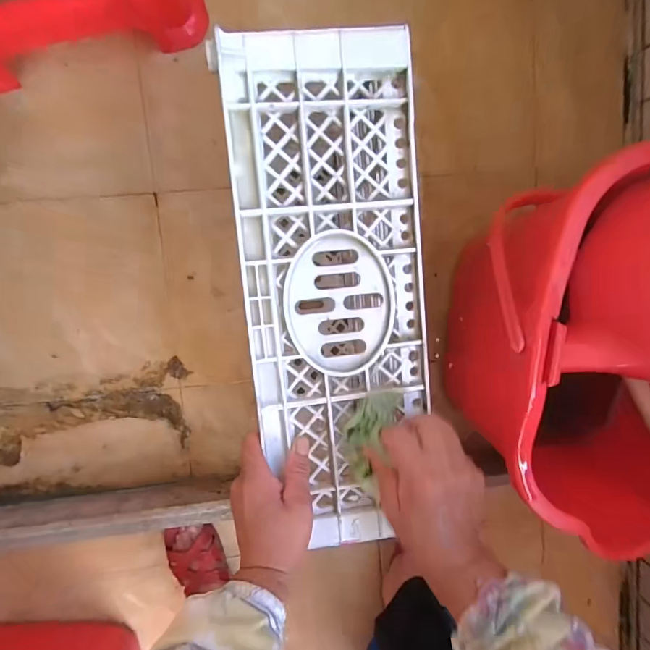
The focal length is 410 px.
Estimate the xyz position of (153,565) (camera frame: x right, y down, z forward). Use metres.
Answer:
(-0.291, 0.408, 0.701)

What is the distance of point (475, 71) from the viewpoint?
63.9cm

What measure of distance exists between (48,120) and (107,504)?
1.870 ft

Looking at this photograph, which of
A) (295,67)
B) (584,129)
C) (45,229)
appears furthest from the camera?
(584,129)

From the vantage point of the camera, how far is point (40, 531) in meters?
0.578

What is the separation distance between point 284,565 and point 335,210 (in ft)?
0.951

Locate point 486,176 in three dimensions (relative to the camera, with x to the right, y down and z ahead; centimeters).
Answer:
(25.9, -23.8, 66.1)

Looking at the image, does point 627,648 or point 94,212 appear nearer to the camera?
point 94,212

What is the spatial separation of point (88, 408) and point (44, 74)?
489 millimetres

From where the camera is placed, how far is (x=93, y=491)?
0.677 m

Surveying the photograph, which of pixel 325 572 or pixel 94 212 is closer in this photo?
pixel 94 212

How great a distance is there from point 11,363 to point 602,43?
103.7 cm

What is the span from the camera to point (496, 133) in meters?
0.650

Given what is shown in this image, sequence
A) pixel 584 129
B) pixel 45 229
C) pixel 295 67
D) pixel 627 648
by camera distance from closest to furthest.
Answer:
1. pixel 295 67
2. pixel 45 229
3. pixel 584 129
4. pixel 627 648

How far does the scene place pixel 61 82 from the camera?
58.7cm

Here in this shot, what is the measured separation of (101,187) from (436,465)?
0.600m

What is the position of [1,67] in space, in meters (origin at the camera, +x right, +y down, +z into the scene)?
(-0.422, -0.336, 0.539)

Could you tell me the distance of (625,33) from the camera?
66.6 centimetres

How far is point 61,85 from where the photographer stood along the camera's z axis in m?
0.589

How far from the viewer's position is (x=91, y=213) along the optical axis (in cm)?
61.3

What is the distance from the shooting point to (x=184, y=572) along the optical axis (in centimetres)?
66.3

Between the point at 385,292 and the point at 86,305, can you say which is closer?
the point at 385,292
